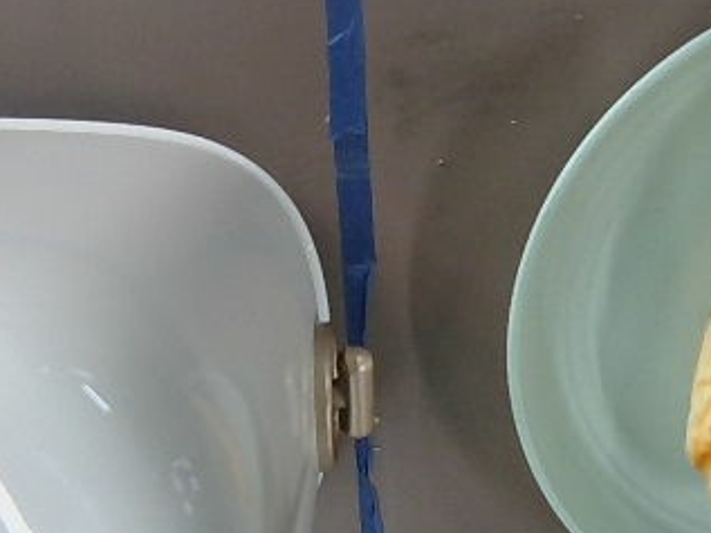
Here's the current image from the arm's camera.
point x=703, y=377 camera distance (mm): 290
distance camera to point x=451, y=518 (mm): 335
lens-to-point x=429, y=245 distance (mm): 306
